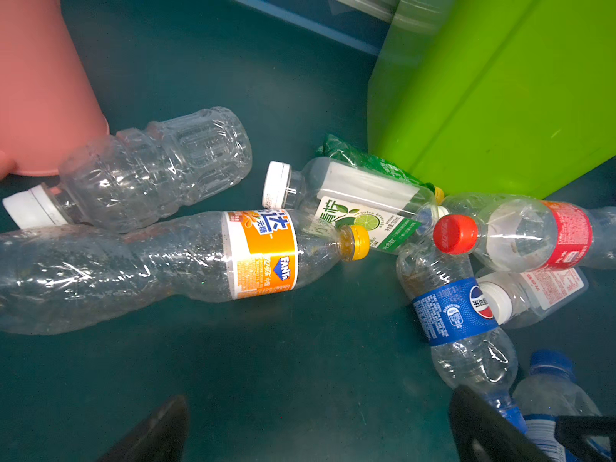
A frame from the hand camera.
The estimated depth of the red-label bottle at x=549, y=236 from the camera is one hundred ninety-three millimetres.
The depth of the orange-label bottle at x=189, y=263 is one hundred sixty-four millimetres.
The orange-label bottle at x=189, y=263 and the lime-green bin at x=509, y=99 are two hundred ninety-one millimetres apart.
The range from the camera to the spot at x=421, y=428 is one hundred ninety-seven millimetres.
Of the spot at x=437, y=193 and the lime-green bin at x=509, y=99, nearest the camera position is the lime-green bin at x=509, y=99.
